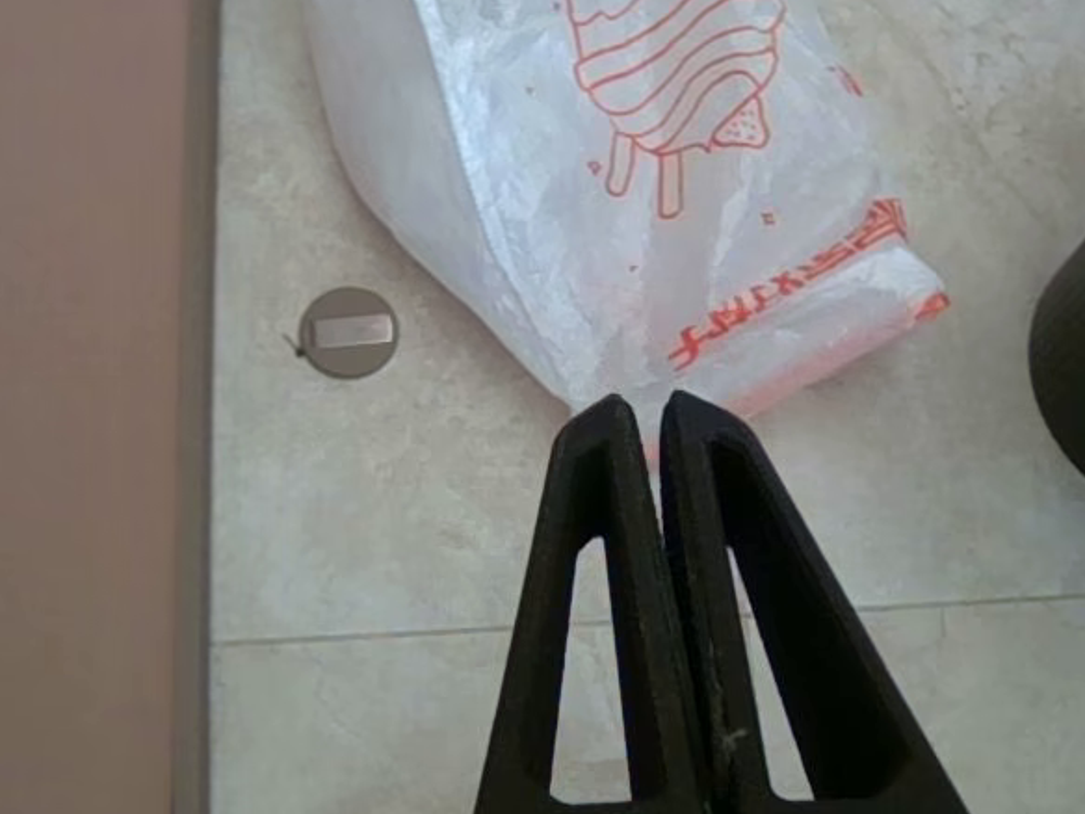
Can you tell how far the bag seen at (588, 86) is from the camera?
Answer:
26.5 in
What width must the gripper clear to close on the small round metal disc?
Answer:
2.3 in
What is the depth value of the small round metal disc?
Answer:
28.6 in
